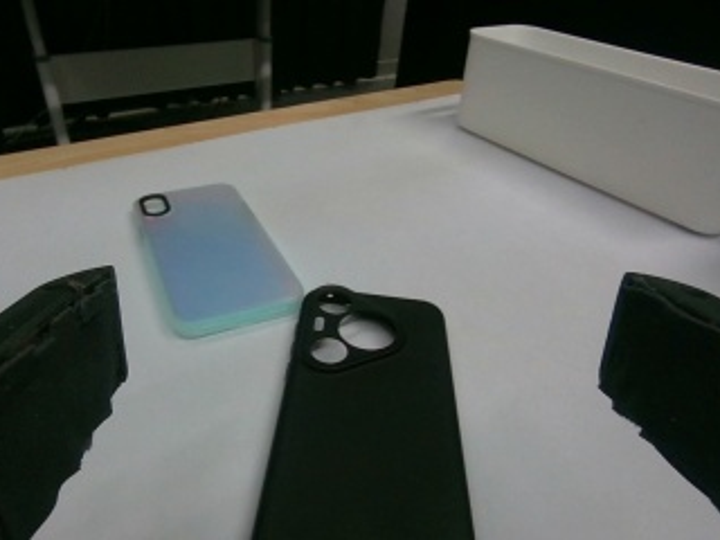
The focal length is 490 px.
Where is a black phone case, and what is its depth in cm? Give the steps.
Location: (370, 428)
Opposite edges: (280, 412), (457, 412)
Apparent size = 457 - 280 = 177 px
True size ≈ 7.7 cm
Distance = focal length * true size / apparent size = 490 * 7.7 / 177 = 21.3 cm
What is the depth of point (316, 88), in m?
2.598
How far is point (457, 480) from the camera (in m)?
0.185
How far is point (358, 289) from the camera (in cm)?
29.2
